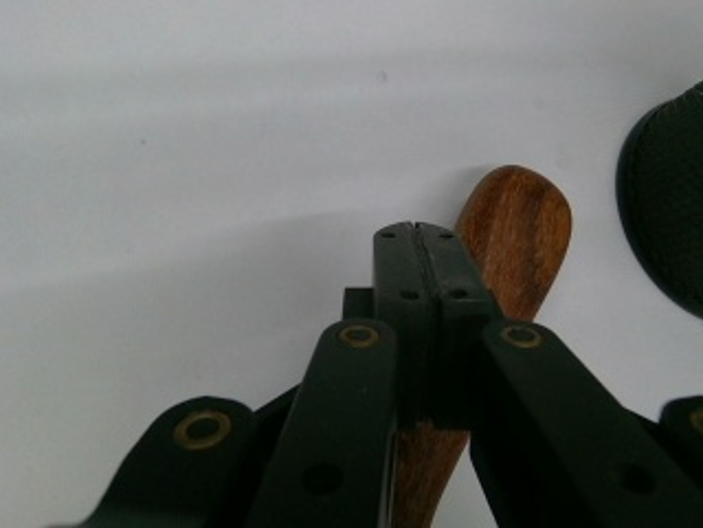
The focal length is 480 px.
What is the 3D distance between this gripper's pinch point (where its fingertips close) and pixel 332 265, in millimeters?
31

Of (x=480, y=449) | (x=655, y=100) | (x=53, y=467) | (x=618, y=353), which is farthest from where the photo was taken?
(x=655, y=100)

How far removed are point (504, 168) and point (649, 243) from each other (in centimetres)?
5.8

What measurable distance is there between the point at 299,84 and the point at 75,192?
0.068m

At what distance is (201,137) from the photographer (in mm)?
135

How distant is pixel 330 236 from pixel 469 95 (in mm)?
67

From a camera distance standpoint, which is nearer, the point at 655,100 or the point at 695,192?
the point at 695,192

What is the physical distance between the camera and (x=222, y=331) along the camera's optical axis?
0.125 meters

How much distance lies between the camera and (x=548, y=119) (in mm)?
156

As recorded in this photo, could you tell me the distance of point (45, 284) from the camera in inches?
4.75

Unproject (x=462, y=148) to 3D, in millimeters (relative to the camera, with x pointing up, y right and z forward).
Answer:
(36, 35, 148)

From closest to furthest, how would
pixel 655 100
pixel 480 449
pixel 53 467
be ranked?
pixel 480 449 < pixel 53 467 < pixel 655 100

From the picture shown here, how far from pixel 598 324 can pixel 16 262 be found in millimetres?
161

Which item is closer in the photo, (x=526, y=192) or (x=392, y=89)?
(x=526, y=192)

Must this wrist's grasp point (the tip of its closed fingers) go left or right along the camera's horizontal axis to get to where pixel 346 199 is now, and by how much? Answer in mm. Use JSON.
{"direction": "left", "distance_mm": 18}

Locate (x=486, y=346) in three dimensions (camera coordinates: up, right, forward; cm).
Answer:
(-1.2, 2.0, 6.8)

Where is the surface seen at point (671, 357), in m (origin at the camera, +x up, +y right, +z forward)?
(-0.030, 0.101, 0.144)

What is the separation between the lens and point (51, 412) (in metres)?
0.115

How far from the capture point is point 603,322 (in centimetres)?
14.3

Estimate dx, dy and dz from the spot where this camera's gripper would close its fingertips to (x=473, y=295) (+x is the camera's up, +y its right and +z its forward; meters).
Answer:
(-0.003, 0.003, -0.034)

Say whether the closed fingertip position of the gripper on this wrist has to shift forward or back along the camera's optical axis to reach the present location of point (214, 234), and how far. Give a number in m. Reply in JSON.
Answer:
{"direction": "forward", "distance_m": 0.020}

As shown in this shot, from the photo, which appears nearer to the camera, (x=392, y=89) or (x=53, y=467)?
(x=53, y=467)

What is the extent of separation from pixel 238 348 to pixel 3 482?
0.188ft

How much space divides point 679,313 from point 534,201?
2.84 inches

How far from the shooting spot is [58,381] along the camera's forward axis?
117mm

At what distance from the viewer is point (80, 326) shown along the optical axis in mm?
120

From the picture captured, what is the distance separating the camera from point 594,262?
14.7 cm
